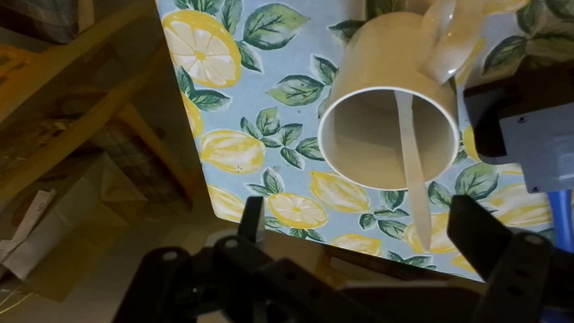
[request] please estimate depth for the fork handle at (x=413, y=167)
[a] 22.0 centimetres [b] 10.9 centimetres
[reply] a
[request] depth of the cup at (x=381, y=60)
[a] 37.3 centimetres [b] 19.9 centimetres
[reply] b
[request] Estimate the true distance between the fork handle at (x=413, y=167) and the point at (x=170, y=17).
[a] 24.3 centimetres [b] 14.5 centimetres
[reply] a
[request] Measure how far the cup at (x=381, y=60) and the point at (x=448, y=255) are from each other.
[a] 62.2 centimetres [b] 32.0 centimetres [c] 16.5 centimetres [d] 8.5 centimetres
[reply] b
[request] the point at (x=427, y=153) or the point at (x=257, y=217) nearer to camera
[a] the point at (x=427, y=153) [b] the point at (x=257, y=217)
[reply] b
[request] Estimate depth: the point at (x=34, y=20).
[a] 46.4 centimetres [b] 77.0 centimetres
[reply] b
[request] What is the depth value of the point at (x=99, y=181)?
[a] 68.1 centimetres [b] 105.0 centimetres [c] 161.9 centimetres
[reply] b
